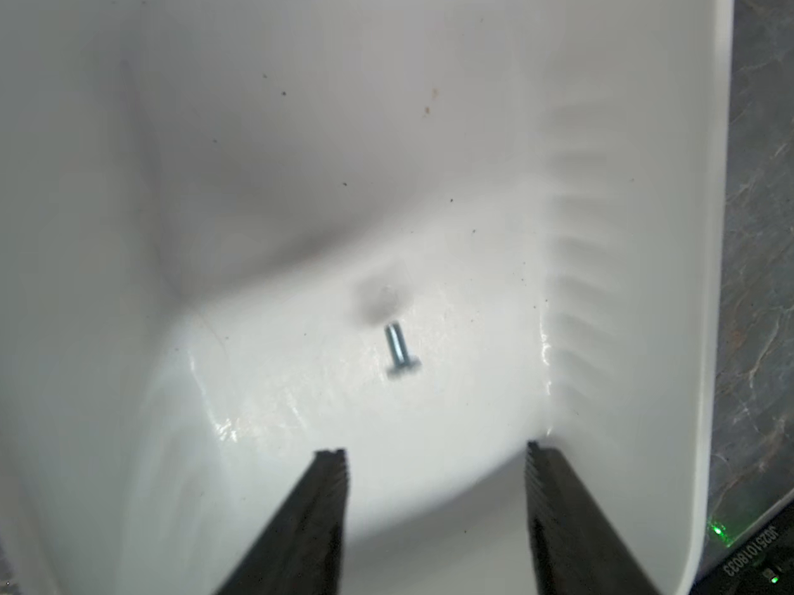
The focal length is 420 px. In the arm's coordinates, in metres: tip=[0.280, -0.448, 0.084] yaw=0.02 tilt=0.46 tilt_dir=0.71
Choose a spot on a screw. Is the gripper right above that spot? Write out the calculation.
Screw: at (405, 363)
Where the gripper would land: (367, 358)
Offset right in the picture ≈ 0.014 m
Offset up in the picture ≈ -0.004 m
Picture right, in the arm's axes = (cos(yaw), sin(yaw)) = (cos(0.02), sin(0.02)) = (1.000, 0.020)
Picture up, in the arm's axes = (-sin(yaw), cos(yaw)) = (-0.020, 1.000)
Move = offset right × picture right + offset up × picture up = 0.014 × (1.000, 0.020) + (-0.004) × (-0.020, 1.000) = (0.014, -0.004) m
Goal = tip + move = (0.280, -0.448) + (0.014, -0.004) = (0.294, -0.452) m
Distance to move = √(0.014² + (-0.004)²) = 0.015 m
Lined up (within 0.02 m)? 0.015 < 0.02, so yes
